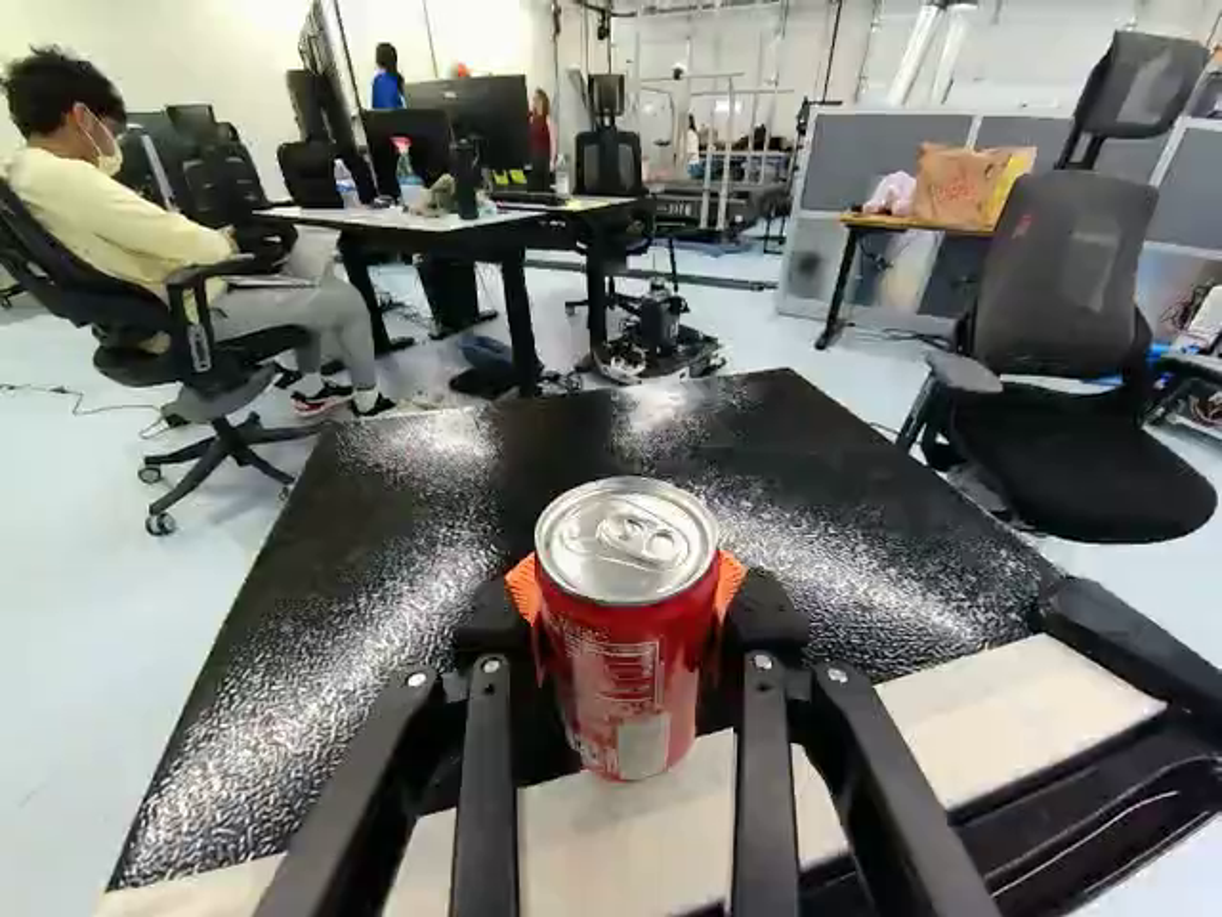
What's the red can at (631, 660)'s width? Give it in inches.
1.8 inches
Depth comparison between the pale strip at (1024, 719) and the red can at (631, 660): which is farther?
The pale strip
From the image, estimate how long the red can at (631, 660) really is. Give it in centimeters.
10.8 centimeters
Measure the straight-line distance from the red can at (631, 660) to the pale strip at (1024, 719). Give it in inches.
7.6 inches
